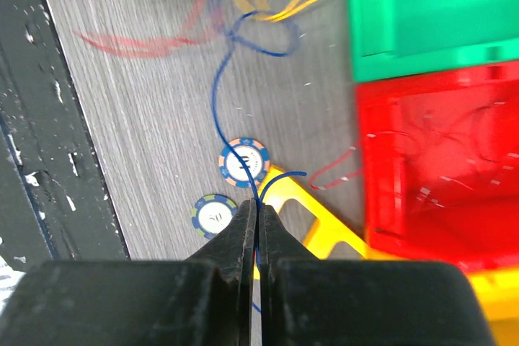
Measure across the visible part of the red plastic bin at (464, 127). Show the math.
True size ≈ 11.8 cm
Edges: (461, 69), (475, 270)
Apparent size = √((475 − 461)² + (270 − 69)²) = 201 px
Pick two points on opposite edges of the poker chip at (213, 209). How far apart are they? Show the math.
True size ≈ 3.7 cm
Edges: (199, 232), (223, 196)
Apparent size = √((223 − 199)² + (232 − 196)²) = 43 px
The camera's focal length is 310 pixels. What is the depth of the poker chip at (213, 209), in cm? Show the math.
Distance = focal length × true size / apparent size = 310 × 3.7 / 43 = 26.7 cm
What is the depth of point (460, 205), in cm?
25.6
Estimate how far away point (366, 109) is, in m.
0.204
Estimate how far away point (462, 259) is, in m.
0.189
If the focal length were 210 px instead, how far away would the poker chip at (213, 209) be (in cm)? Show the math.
Distance = focal length × true size / apparent size = 210 × 3.7 / 43 = 18.1 cm
